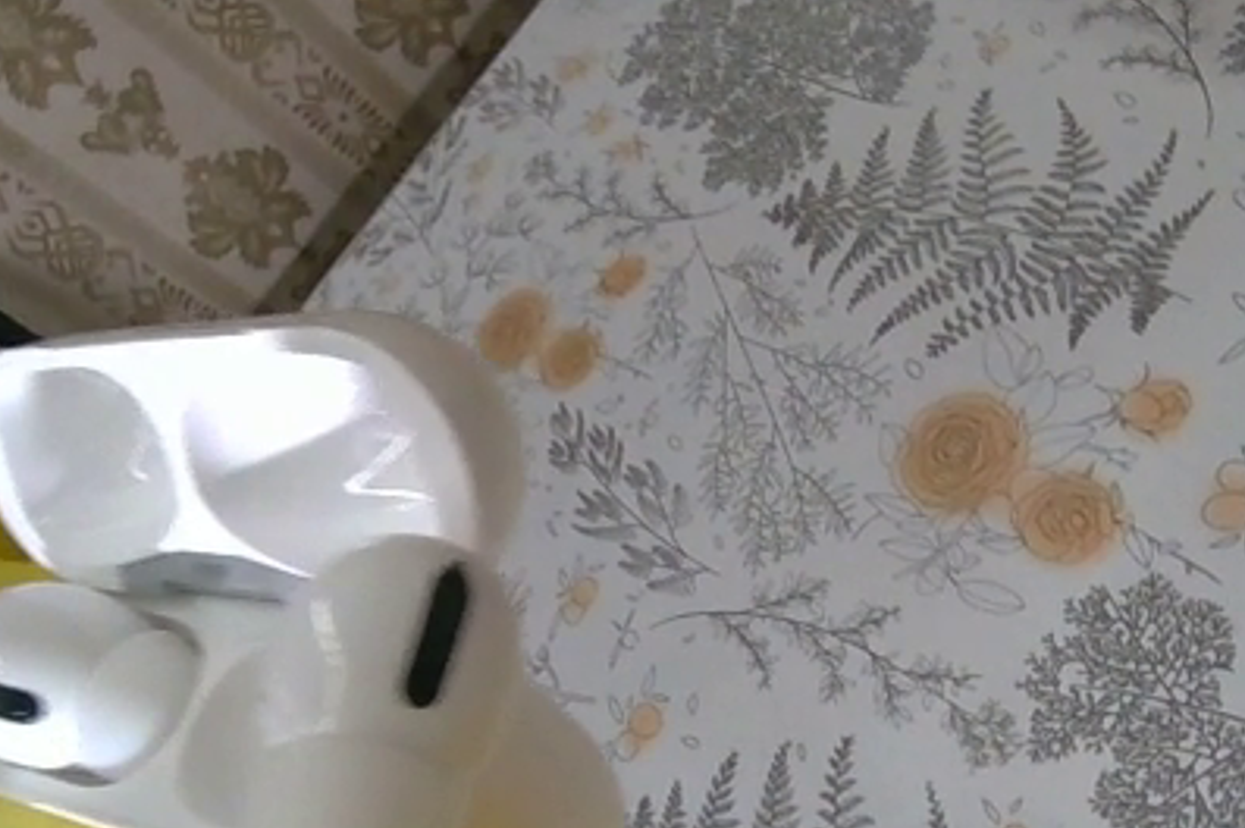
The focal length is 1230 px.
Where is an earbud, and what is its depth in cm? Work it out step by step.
Pixel: (45, 675)
Opposite edges: (28, 766), (86, 590)
Size in pixels = √((86 − 28)² + (766 − 590)²) = 185 px
True size ≈ 1.5 cm
Distance = focal length × true size ÷ size in pixels = 1230 × 1.5 ÷ 185 = 10.0 cm
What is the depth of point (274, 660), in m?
0.088
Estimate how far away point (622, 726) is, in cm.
39.9
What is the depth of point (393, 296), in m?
0.573
